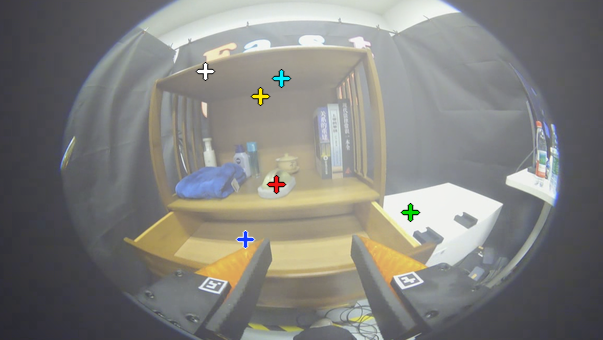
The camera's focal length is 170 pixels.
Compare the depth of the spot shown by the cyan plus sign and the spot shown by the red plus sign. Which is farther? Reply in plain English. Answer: Of the spot shown by the cyan plus sign and the spot shown by the red plus sign, the one with the larger depth is the spot shown by the cyan plus sign.
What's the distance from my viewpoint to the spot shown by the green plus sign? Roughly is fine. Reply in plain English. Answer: The range from the camera to the spot shown by the green plus sign is 20 in.
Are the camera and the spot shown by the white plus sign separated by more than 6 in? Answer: Yes.
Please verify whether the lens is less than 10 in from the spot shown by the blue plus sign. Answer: No.
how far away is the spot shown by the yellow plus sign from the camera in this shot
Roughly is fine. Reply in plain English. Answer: Relative to the camera, the spot shown by the yellow plus sign sits at a depth of 25 in.
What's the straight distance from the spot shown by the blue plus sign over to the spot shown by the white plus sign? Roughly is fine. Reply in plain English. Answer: Between the spot shown by the blue plus sign and the spot shown by the white plus sign, the distance is 21 in.
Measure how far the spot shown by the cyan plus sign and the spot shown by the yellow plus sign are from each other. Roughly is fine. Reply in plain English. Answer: distance from the spot shown by the cyan plus sign to the spot shown by the yellow plus sign is roughly 7 in
